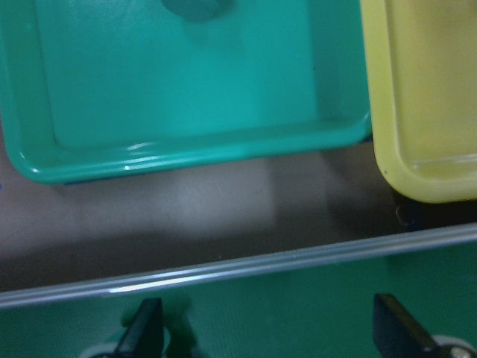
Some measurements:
How much further along its pointing direction must the tool tip go to reach the level of the yellow tray at column 419, row 41?
8.9 centimeters
How much further along its pointing direction must the tool tip go to reach the level of the green tray at column 121, row 87?
10.3 centimeters
how much left or right till im lined up with the yellow tray at column 419, row 41
right: 10.9 centimeters
How do I reposition the tool tip sideways and up or down so it's aimed at the green tray at column 121, row 87?
left: 9.7 centimeters; up: 11.3 centimeters
